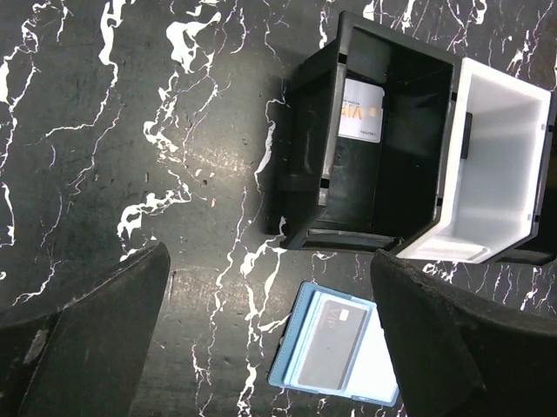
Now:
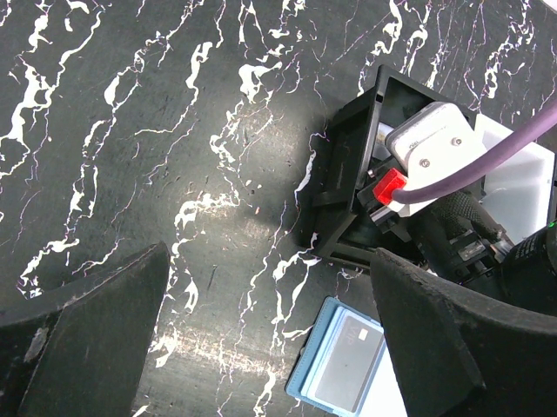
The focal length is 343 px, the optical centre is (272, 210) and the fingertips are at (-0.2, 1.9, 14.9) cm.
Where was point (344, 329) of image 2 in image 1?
[324, 314]
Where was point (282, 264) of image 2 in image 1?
[249, 257]
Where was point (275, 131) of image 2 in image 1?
[223, 104]
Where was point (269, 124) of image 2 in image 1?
[214, 97]
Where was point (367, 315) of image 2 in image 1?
[347, 294]
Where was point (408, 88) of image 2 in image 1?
[378, 36]
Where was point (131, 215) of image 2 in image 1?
[64, 234]
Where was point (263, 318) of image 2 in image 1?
[235, 316]
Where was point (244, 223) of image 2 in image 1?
[200, 220]
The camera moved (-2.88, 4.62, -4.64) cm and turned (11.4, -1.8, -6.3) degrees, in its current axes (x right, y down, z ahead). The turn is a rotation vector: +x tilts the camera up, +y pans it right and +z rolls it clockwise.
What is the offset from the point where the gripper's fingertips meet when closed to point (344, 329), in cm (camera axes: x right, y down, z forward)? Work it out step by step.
Same point in image 1: (324, 314)
Lens distortion: small
With the camera's turn undone = (324, 314) rotated by (-11.4, 1.8, 6.3) degrees = (323, 402)
Shift in y = 402 - 329 = 73 px
Pixels from centre = 402 - 210 = 192 px
Depth = (focal length × move down - pixels from centre × move ahead) / shift = (343 × 4.62 - 192 × (-4.64)) / 73 = (1584.66 - (-890.88)) / 73 = 2475.54 / 73 = 33.9 cm
Right of the camera = (x - centre x) × depth / focal length = (344 - 272) × 33.9 / 343 = 7.1 cm
Down from the camera = (y - centre y) × depth / focal length = (329 - 210) × 33.9 / 343 = 11.8 cm
From the fingertips = (right, down, depth) - fingertips = (7.1, 11.8, 33.9) - (-0.2, 1.9, 14.9) = (7.3, 9.9, 19.0) cm
Is that point where the fingertips would close? no
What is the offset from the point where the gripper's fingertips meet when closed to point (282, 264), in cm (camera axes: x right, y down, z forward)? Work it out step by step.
Same point in image 1: (249, 257)
Lens distortion: small
With the camera's turn undone = (249, 257) rotated by (-11.4, 1.8, 6.3) degrees = (250, 327)
Shift in y = 327 - 264 = 63 px
Pixels from centre = 327 - 210 = 117 px
Depth = (focal length × move down - pixels from centre × move ahead) / shift = (343 × 4.62 - 117 × (-4.64)) / 63 = (1584.66 - (-542.88)) / 63 = 2127.54 / 63 = 33.8 cm
Right of the camera = (x - centre x) × depth / focal length = (282 - 272) × 33.8 / 343 = 1.0 cm
Down from the camera = (y - centre y) × depth / focal length = (264 - 210) × 33.8 / 343 = 5.3 cm
From the fingertips = (right, down, depth) - fingertips = (1.0, 5.3, 33.8) - (-0.2, 1.9, 14.9) = (1.2, 3.4, 18.9) cm
Is that point where the fingertips would close? no
